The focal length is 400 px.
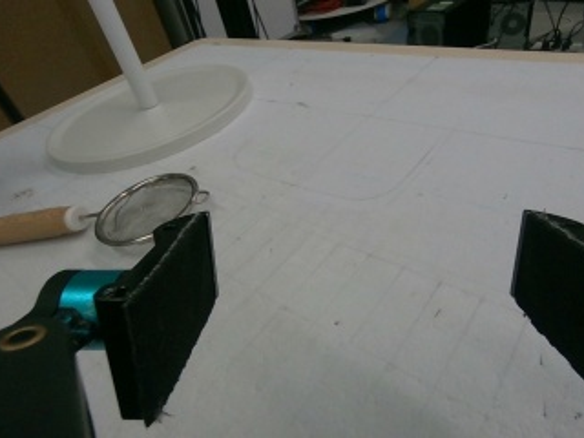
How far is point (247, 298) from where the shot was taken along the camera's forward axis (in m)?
0.203

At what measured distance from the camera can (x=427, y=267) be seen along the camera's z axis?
189mm

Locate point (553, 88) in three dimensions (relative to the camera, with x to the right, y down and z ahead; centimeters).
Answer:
(20.0, -10.0, 28.6)

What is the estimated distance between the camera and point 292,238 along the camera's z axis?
0.229 m

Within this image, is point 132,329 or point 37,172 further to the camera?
point 37,172

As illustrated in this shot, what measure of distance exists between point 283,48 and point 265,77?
9.4cm

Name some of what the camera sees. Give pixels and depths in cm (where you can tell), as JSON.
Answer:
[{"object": "stand", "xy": [150, 104], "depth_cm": 41.6}, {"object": "strainer", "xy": [95, 219]}]

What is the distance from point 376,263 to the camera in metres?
0.199

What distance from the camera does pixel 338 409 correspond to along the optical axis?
149mm

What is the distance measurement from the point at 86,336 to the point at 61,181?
0.337 meters

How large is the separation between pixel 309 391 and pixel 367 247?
0.268 ft

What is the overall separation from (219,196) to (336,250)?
0.106 m

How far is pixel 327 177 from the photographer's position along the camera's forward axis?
0.268 m

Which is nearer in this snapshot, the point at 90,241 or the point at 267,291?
the point at 267,291

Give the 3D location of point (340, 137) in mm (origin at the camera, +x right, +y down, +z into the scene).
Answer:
(38, -62, 303)

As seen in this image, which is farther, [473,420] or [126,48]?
[126,48]

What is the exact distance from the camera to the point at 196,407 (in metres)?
0.165

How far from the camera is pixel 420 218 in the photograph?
216 mm
